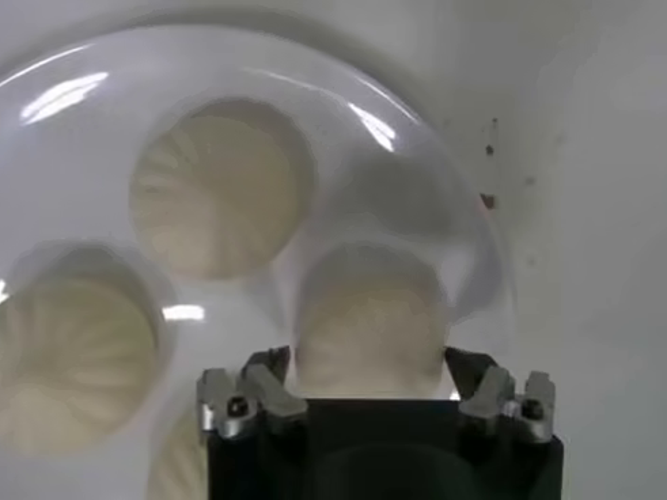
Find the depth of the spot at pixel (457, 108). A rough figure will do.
10 inches

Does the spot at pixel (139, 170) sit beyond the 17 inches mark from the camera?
No

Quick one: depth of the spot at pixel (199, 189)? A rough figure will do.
8 inches

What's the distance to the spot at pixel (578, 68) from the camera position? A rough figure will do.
10 inches

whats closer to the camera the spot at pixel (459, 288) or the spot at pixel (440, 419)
The spot at pixel (440, 419)

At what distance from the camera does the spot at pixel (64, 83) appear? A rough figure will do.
8 inches

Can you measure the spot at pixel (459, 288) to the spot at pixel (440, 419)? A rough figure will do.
4 inches

